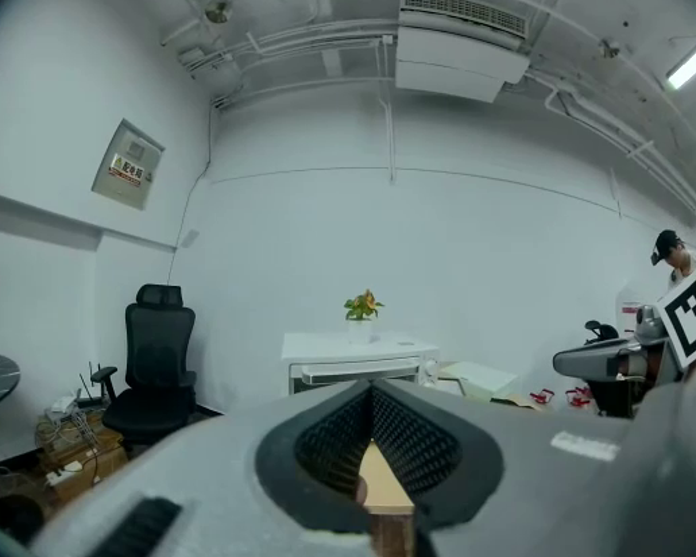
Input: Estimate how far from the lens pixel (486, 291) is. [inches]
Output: The depth is 47.6 in.
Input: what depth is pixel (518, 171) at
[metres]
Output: 1.226 m, roughly.
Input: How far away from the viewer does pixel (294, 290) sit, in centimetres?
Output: 140.1 cm or so.
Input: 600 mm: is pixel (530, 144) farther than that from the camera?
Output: yes
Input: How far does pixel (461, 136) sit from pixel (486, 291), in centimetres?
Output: approx 127.0 cm
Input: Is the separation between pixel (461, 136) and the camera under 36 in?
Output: no
